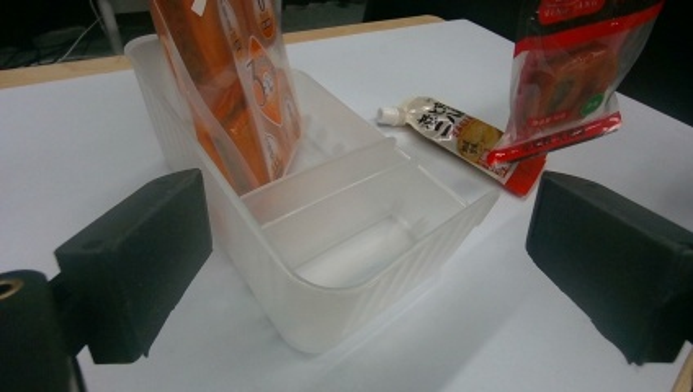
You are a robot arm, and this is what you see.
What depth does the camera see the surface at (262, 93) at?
9.1 in
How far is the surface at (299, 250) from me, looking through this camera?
9.0 in
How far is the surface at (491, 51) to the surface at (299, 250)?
20.6 in
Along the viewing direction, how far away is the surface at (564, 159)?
15.4 in
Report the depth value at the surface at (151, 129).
12.7 in
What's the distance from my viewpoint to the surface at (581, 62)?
9.0 in
